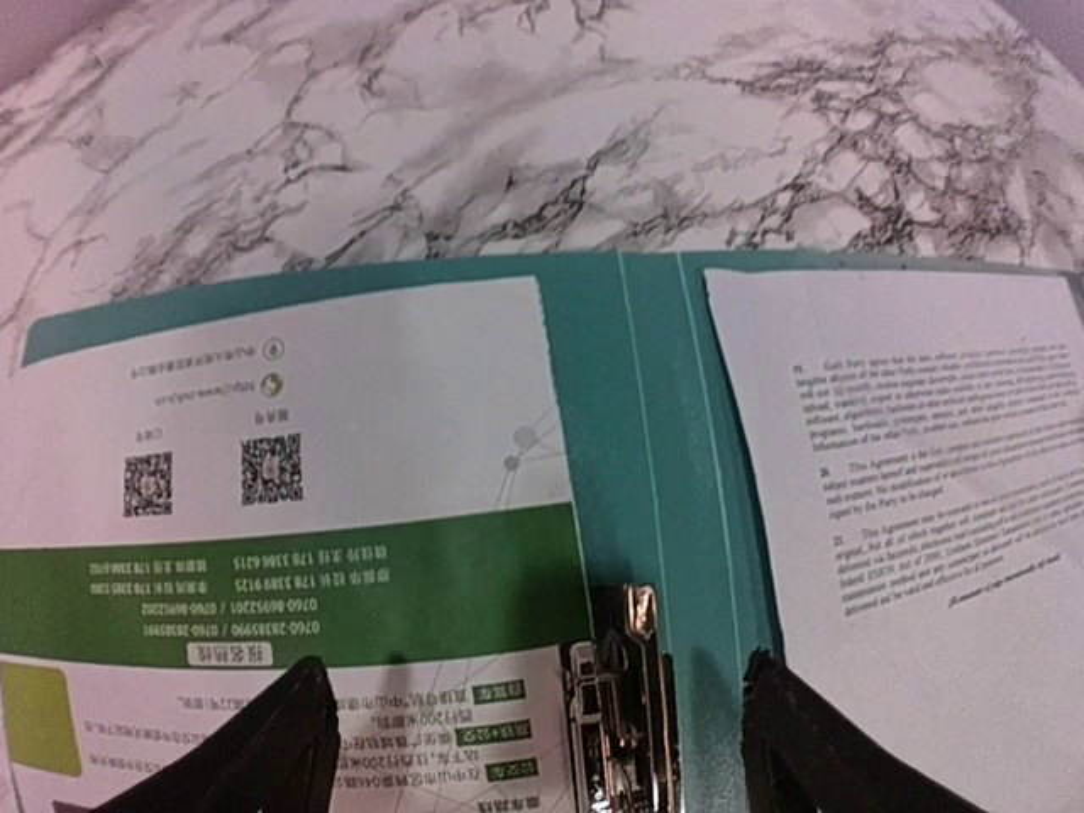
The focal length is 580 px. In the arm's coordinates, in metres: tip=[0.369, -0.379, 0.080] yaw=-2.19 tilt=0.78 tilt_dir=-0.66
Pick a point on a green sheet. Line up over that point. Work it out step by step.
Green sheet: pixel (288, 508)
Where the gripper would land: (529, 662)
Error right in the picture ≈ -0.071 m
Error up in the picture ≈ 0.039 m
Picture right, in the arm's axes = (cos(yaw), sin(yaw)) = (cos(-2.19), sin(-2.19)) = (-0.580, -0.814)
Picture up, in the arm's axes = (-sin(yaw), cos(yaw)) = (0.814, -0.580)
Move = error right × picture right + error up × picture up = -0.071 × (-0.580, -0.814) + 0.039 × (0.814, -0.580) = (0.073, 0.035) m
Target = tip + move = (0.369, -0.379) + (0.073, 0.035) = (0.442, -0.344) m
Distance to move = √(0.073² + 0.035²) = 0.081 m
Already lined up (within 0.02 m)? 0.081 ≥ 0.02, so no
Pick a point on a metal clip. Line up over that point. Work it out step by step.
Metal clip: pixel (619, 695)
Where the gripper would land: (529, 662)
Error right in the picture ≈ 0.024 m
Error up in the picture ≈ -0.009 m
Picture right, in the arm's axes = (cos(yaw), sin(yaw)) = (cos(-2.19), sin(-2.19)) = (-0.580, -0.814)
Picture up, in the arm's axes = (-sin(yaw), cos(yaw)) = (0.814, -0.580)
Move = error right × picture right + error up × picture up = 0.024 × (-0.580, -0.814) + (-0.009) × (0.814, -0.580) = (-0.021, -0.014) m
Target = tip + move = (0.369, -0.379) + (-0.021, -0.014) = (0.348, -0.393) m
Distance to move = √((-0.021)² + (-0.014)²) = 0.025 m
Already lined up (within 0.02 m)? 0.025 ≥ 0.02, so no
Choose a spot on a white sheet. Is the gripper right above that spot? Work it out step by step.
White sheet: pixel (915, 441)
Where the gripper would land: (529, 662)
Error right in the picture ≈ 0.132 m
Error up in the picture ≈ 0.062 m
Picture right, in the arm's axes = (cos(yaw), sin(yaw)) = (cos(-2.19), sin(-2.19)) = (-0.580, -0.814)
Picture up, in the arm's axes = (-sin(yaw), cos(yaw)) = (0.814, -0.580)
Move = error right × picture right + error up × picture up = 0.132 × (-0.580, -0.814) + 0.062 × (0.814, -0.580) = (-0.026, -0.143) m
Target = tip + move = (0.369, -0.379) + (-0.026, -0.143) = (0.343, -0.522) m
Distance to move = √((-0.026)² + (-0.143)²) = 0.145 m
Lined up (within 0.02 m)? 0.145 ≥ 0.02, so no
